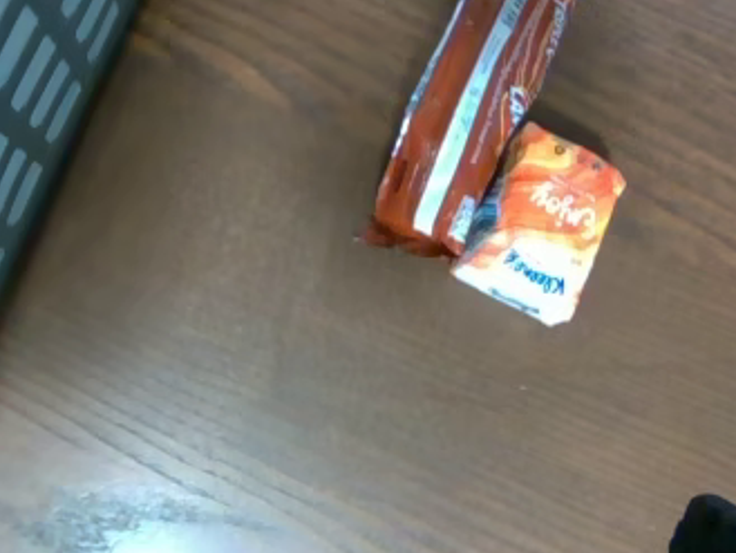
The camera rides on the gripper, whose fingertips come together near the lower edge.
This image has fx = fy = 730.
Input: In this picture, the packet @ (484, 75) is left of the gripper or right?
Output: right
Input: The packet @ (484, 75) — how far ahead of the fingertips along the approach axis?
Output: 9.7 inches
